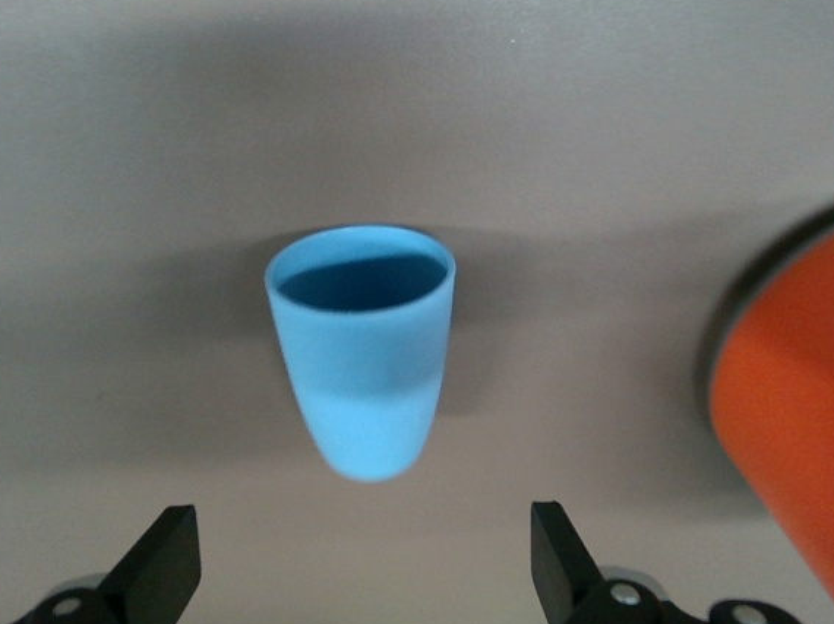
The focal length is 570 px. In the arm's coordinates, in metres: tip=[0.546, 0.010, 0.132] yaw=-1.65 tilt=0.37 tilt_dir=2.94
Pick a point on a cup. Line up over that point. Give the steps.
Cup: pixel (359, 291)
Spot straight below the gripper: (382, 374)
Error right in the picture: about -0.016 m
Error up in the picture: about 0.007 m
Picture right, in the arm's axes = (cos(yaw), sin(yaw)) = (cos(-1.65), sin(-1.65)) = (-0.079, -0.997)
Picture up, in the arm's axes = (-sin(yaw), cos(yaw)) = (0.997, -0.079)
Move = error right * picture right + error up * picture up = -0.016 * (-0.079, -0.997) + 0.007 * (0.997, -0.079) = (0.008, 0.015) m
Goal = tip + move = (0.546, 0.010) + (0.008, 0.015) = (0.554, 0.025) m
Length of the move = sqrt(0.008^2 + 0.015^2) = 0.017 m
Lined up already (within 0.02 m)? 0.017 < 0.02, so yes
